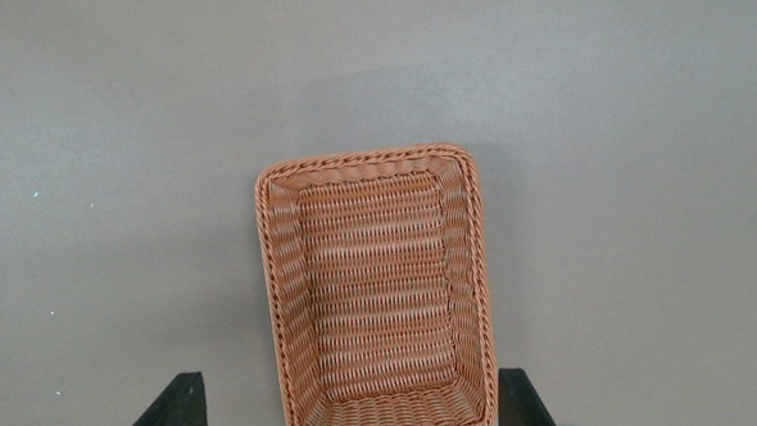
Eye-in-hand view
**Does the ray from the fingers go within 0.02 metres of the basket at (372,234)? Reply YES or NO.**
NO

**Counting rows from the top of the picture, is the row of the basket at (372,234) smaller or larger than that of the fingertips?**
smaller

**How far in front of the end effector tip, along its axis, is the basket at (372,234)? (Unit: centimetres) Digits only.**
44.0

